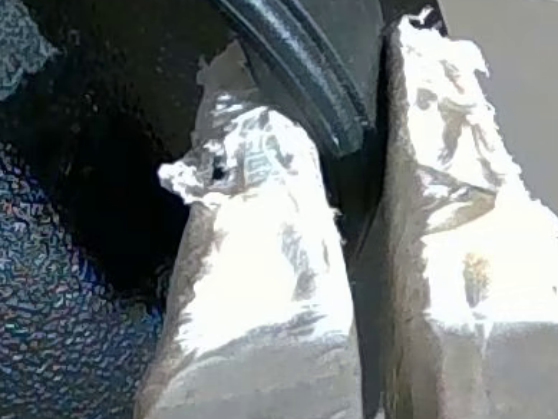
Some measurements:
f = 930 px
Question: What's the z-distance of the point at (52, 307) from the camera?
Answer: 0.148 metres.

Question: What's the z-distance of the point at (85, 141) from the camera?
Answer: 0.143 metres.

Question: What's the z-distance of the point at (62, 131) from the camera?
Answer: 0.140 metres.

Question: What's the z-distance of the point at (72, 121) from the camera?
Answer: 0.141 metres.

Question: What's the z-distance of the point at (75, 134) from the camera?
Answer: 0.142 metres.

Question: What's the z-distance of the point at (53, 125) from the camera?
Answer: 0.139 metres.

